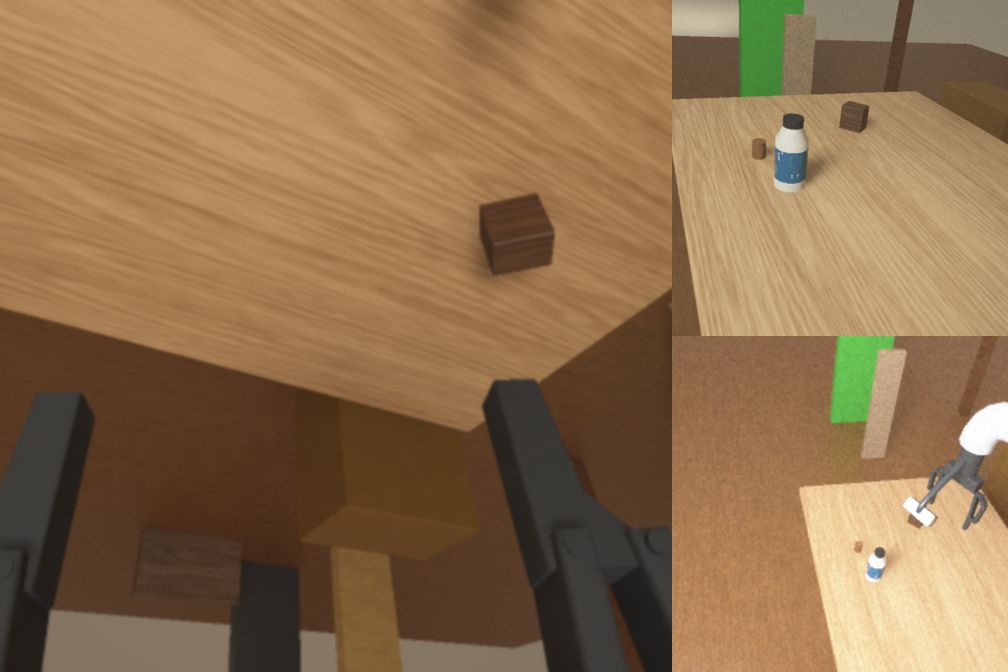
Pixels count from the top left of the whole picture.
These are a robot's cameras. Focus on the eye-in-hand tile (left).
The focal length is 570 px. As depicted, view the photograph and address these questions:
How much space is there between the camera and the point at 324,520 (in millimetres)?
1529

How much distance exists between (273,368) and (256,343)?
4.9 cm

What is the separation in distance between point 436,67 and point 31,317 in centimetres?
150.7

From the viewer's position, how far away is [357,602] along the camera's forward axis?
247.8 cm

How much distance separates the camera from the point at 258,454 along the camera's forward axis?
227.1 cm

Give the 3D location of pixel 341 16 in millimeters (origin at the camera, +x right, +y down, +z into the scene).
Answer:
(3, -204, 366)

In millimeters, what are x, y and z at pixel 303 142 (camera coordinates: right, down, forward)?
(-25, -146, 434)

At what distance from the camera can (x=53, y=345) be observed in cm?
167.7

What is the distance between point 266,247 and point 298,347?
0.148 metres

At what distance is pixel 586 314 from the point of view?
2.015 feet

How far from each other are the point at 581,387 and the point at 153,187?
6.216 ft

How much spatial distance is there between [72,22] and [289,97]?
145mm

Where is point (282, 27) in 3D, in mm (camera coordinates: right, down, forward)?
(-35, -199, 368)

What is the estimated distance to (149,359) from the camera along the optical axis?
5.769 ft

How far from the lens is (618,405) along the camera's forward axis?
2.143m

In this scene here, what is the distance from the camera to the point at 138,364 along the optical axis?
1775mm

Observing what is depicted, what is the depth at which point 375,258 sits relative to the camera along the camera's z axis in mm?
531
